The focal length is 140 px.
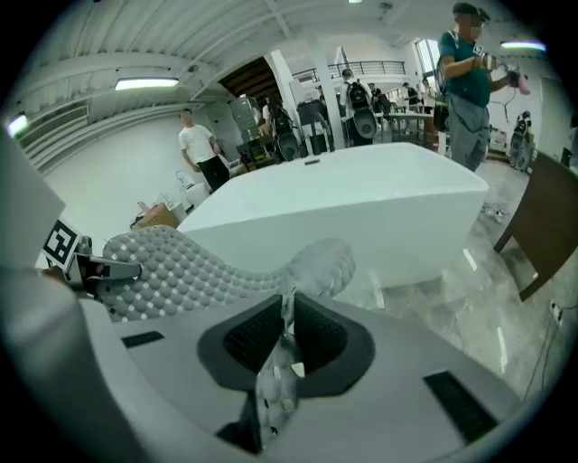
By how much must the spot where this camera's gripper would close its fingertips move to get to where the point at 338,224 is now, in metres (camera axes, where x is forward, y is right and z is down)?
(0.311, 0.166, -0.064)

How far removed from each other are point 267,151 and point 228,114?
93.14 inches

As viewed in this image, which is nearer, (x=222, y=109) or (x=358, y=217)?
(x=358, y=217)

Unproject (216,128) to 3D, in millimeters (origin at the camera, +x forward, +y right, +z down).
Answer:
(3469, -2305, -3173)

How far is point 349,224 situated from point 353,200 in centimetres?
8.0

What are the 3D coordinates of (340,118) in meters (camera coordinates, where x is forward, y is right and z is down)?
(2.031, 0.978, -2.031)

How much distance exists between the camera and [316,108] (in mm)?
2104

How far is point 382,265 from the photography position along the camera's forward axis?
1.702 ft

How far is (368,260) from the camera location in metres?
0.514

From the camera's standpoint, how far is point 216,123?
3401 millimetres

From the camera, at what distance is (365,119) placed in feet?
4.838

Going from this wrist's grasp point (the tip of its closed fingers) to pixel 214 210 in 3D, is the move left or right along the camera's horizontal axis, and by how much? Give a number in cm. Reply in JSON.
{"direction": "left", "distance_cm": 39.0}

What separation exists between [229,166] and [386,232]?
126.08 inches

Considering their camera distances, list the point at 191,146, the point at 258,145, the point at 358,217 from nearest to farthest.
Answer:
the point at 358,217, the point at 191,146, the point at 258,145

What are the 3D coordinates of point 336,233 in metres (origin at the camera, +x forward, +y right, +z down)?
(0.440, 0.161, 0.019)

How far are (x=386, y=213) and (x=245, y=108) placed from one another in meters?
3.490

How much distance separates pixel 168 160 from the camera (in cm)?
219.6

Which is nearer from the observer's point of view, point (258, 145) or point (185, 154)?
point (185, 154)

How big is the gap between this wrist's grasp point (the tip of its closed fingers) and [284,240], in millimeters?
385

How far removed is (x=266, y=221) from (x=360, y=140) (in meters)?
2.195

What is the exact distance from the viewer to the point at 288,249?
1.678 ft

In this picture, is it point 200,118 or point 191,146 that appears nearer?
point 191,146

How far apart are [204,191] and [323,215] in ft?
10.070

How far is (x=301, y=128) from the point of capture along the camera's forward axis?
2602 millimetres

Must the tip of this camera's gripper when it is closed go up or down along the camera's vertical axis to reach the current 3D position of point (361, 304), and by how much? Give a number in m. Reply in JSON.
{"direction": "down", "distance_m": 0.342}

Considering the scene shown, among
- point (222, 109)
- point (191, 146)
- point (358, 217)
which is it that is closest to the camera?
point (358, 217)

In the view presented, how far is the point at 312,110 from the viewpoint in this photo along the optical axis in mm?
2138
